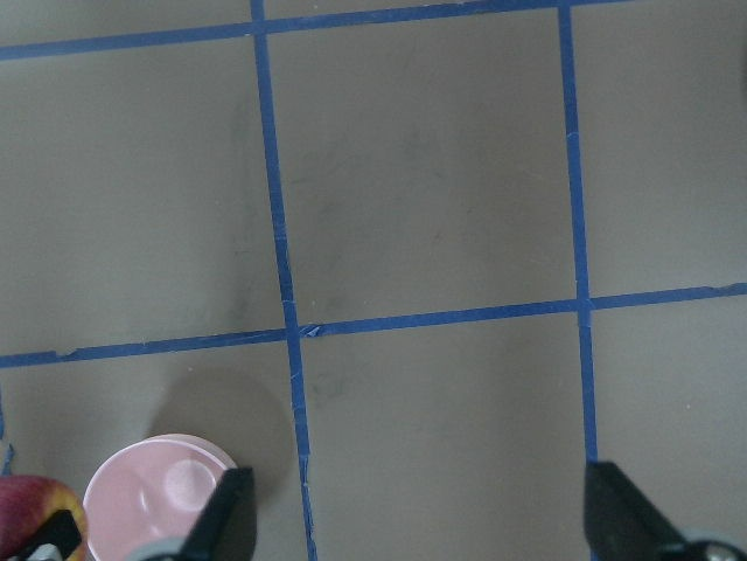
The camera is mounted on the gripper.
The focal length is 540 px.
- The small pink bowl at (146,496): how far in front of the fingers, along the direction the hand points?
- Estimated 27.0 cm.
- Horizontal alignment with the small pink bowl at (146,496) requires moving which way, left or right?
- I'm going with left.
